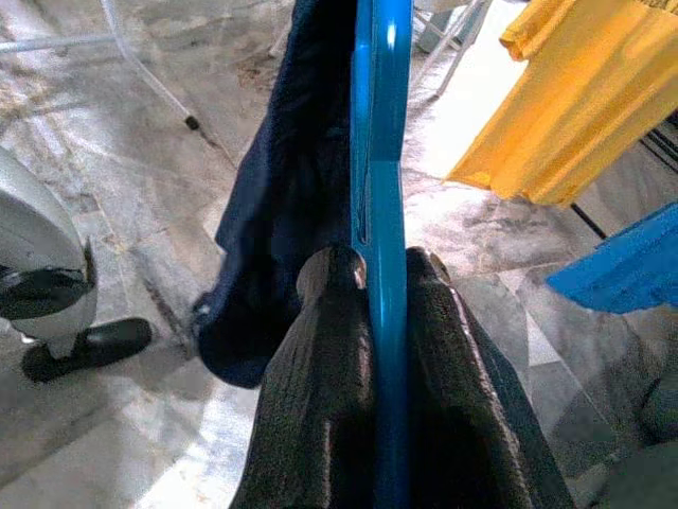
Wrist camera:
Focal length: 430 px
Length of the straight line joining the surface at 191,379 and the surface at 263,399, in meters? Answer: 0.753 m.
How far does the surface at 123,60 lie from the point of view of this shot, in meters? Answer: 1.086 m.
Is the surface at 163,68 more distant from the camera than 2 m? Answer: No.
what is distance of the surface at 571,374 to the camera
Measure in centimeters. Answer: 99.6 cm.
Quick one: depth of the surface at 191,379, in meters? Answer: 0.742 m.
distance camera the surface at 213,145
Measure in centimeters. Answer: 103.1 cm.
